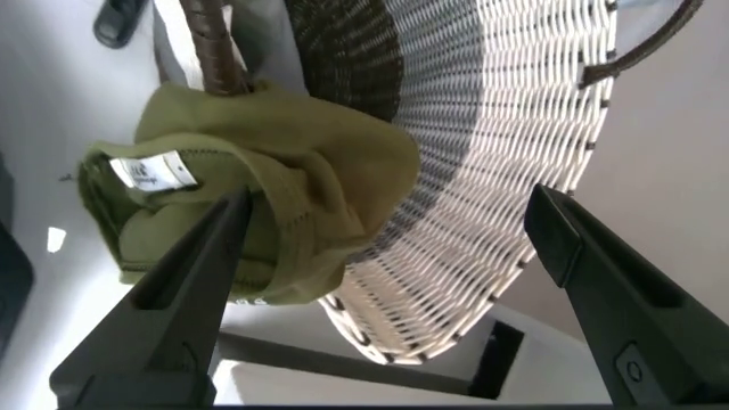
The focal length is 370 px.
How far is the spot at column 371, row 80 from me, looking through this camera? (Unit: m) Round it.
Answer:
0.54 m.
Between the spot at column 353, row 302 and the spot at column 441, row 103, what's the distance? (Unit: m) Round it.
Answer:
0.28 m.
So which is further, the spot at column 441, row 103 or the spot at column 286, row 205?
Answer:
The spot at column 441, row 103.
Relative to the camera, is the spot at column 507, row 311 nearer than the spot at column 404, row 89? Yes or no?
Answer:
No.
Does the spot at column 353, row 302 lie farther from the camera than the spot at column 181, row 212? Yes or no?
Answer:
Yes.
Based on this photo, what's the distance between the spot at column 181, row 212 and the spot at column 371, row 80? (Unit: m) Round it.
Answer:
0.43 m.
